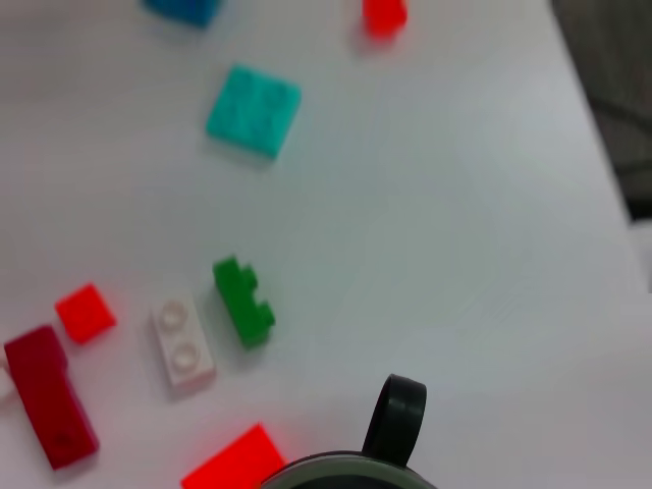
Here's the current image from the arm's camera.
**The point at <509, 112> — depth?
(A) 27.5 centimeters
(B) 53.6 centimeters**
A

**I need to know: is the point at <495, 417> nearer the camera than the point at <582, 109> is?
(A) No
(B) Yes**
B

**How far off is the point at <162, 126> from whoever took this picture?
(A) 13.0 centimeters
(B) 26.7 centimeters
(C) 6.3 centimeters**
B

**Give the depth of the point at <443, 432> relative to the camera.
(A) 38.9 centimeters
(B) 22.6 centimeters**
B

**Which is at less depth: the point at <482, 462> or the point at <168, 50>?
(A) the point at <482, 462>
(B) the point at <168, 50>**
A

